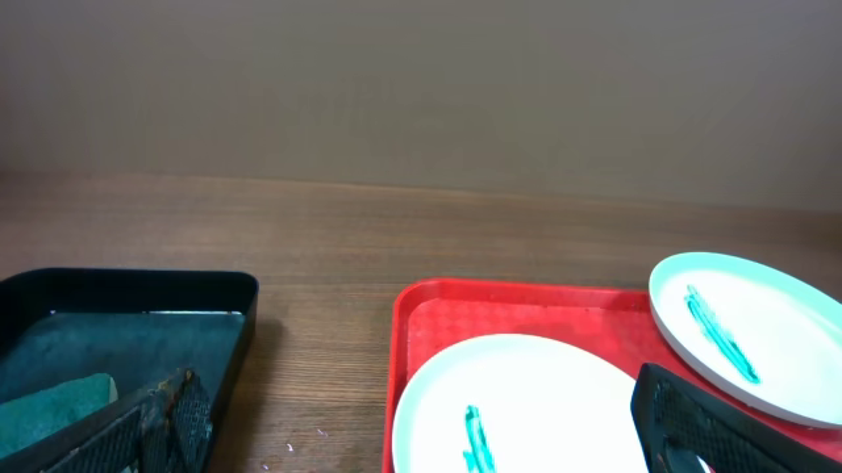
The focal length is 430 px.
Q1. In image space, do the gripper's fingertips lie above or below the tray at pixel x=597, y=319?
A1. below

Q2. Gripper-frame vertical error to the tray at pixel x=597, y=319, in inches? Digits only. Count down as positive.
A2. 6.5

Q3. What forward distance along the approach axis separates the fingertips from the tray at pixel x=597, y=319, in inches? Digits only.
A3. 9.6

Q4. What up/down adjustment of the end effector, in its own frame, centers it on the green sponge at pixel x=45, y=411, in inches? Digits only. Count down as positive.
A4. 4.5

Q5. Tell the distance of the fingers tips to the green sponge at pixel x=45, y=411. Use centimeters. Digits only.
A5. 25.2

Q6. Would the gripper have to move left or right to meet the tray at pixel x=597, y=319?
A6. right

